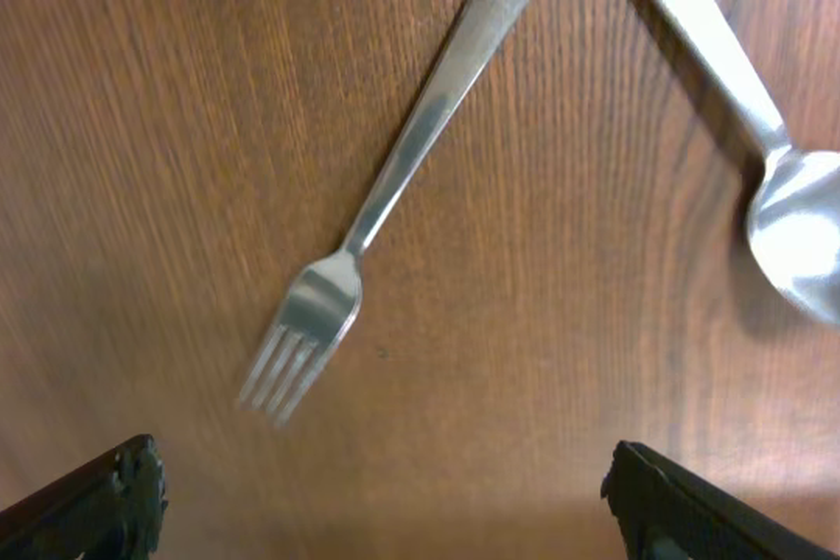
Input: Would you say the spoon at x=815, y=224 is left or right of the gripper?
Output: right
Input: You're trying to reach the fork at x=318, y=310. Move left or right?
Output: left
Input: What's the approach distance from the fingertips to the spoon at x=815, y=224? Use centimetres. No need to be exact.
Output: 8
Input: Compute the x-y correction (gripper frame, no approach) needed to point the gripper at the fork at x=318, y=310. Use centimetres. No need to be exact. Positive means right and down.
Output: (-3, 2)
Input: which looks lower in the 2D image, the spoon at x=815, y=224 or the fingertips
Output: the fingertips
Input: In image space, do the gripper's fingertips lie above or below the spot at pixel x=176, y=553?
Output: above
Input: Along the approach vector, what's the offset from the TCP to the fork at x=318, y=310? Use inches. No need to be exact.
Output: 4
